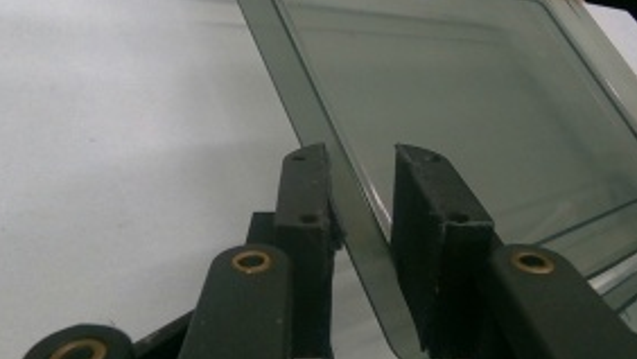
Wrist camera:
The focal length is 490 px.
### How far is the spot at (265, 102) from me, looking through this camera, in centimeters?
Approximately 15.3 centimeters.

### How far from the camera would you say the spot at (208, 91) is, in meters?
Approximately 0.144 meters.

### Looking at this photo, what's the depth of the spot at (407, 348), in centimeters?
Approximately 9.1 centimeters.

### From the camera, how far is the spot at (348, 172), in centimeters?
Approximately 11.0 centimeters.

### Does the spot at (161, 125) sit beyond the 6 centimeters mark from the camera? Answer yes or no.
Yes.

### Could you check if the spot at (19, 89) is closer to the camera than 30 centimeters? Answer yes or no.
Yes.

